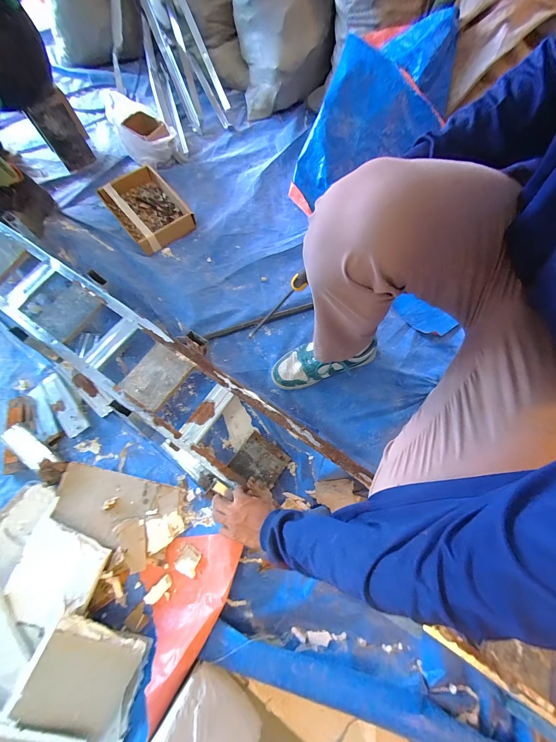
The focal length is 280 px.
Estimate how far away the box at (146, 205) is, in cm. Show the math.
Endpoints: (122, 175), (173, 242)
Actual size ≈ 27.4 cm
Size in pixels = √((173 − 122)² + (242 − 175)²) = 84 px
Distance from the camera = focal length × actual size / size in pixels = 280 × 27.4 / 84 = 91.3 cm
